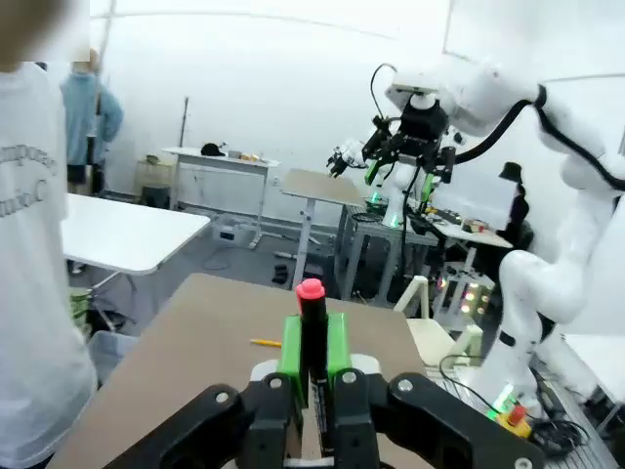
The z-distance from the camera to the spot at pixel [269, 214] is 4.511m.
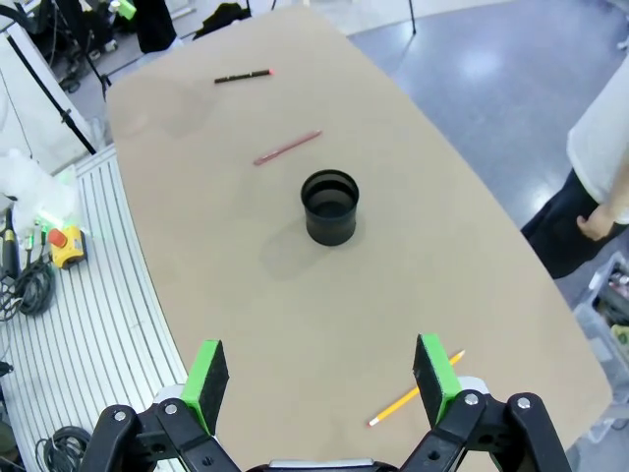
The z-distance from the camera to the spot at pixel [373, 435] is 0.461m.
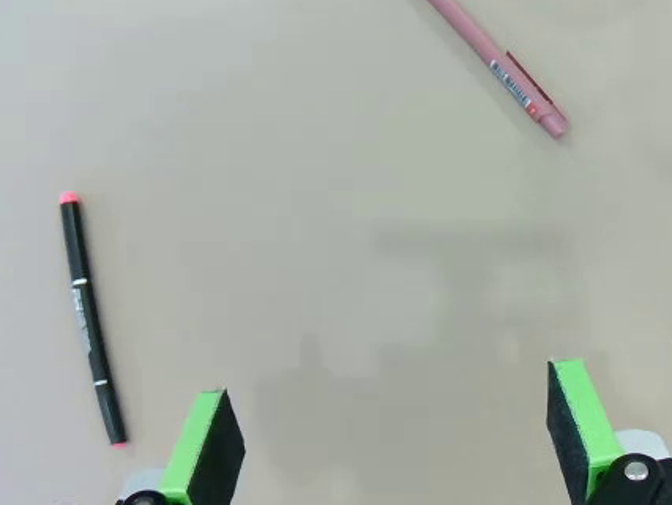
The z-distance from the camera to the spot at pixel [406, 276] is 0.251m.
